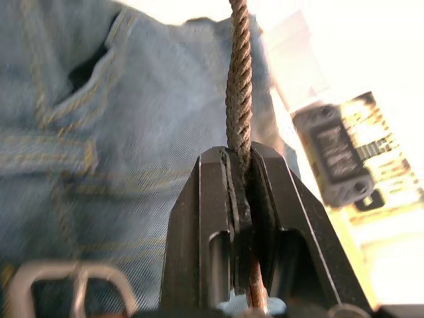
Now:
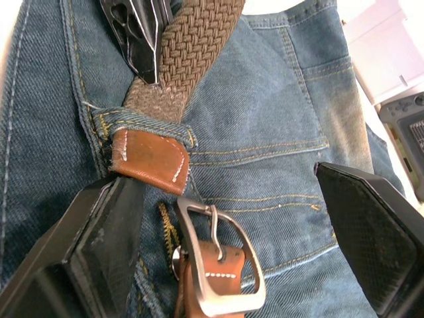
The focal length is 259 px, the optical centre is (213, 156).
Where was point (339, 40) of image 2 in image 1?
[261, 60]
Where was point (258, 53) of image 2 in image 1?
[178, 66]
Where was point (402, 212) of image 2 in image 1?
on the gripper
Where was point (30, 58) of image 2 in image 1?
out of view
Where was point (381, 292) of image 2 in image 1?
on the gripper
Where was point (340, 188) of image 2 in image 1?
on the gripper
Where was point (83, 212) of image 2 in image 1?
on the gripper
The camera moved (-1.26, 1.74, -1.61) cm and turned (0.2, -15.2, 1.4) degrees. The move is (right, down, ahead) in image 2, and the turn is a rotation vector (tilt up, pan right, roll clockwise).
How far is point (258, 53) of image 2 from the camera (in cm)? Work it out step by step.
Same point in image 1: (178, 66)
Lens distortion: small
With the camera's turn undone = (178, 66) rotated by (-0.2, 15.2, -1.4) degrees = (245, 67)
Shift in y = 67 - 53 = 14 px
Pixels from centre = 67 - 156 = -89 px
Depth = (focal length * move down - pixels from centre * move ahead) / shift = (259 * 1.74 - (-89) * (-1.61)) / 14 = (450.66 - 143.29) / 14 = 307.37 / 14 = 22.0 cm
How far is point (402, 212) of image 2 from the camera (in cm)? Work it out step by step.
Same point in image 1: it moves with the camera, so can't triangulate
Depth by eye ≈ 6.2 cm
